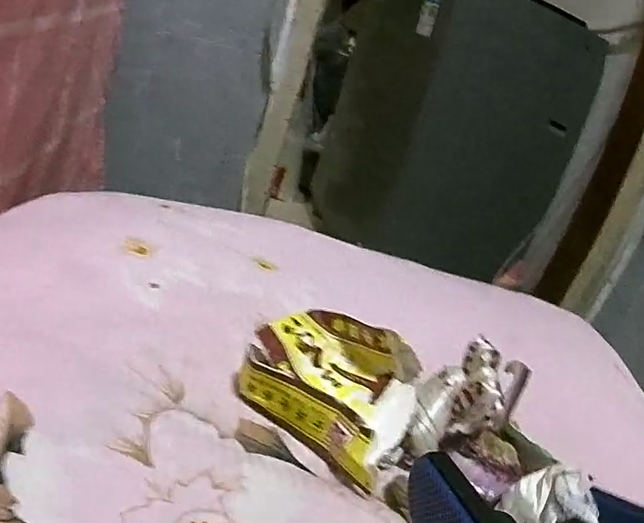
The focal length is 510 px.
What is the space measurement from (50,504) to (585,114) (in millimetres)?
1399

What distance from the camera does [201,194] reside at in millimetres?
701

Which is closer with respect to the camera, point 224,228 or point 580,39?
point 224,228

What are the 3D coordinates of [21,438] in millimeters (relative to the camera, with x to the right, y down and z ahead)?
(-87, 53, 123)

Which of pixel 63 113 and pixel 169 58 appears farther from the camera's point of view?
pixel 169 58

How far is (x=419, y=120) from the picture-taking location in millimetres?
1080

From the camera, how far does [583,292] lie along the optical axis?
96.2 cm

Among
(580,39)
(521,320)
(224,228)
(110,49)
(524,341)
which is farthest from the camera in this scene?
(580,39)

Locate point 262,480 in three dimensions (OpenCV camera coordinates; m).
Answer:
(-0.017, 0.069, 0.148)

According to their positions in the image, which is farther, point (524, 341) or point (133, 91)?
point (133, 91)

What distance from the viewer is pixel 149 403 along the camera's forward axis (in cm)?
15.7

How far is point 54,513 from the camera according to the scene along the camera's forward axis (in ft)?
0.36

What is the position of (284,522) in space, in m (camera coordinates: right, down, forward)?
(-0.008, 0.078, 0.137)

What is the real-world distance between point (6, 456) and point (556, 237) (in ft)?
3.91

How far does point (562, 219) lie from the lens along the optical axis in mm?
1141

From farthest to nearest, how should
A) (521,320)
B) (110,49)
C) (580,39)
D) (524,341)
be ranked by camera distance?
(580,39) → (110,49) → (521,320) → (524,341)

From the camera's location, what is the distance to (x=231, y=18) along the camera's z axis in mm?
586

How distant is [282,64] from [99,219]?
46.5 centimetres

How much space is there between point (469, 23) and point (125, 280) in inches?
40.45

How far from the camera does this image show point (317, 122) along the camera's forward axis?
164.1cm

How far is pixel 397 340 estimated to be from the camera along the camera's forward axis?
203 millimetres

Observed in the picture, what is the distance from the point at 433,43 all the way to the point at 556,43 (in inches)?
13.03
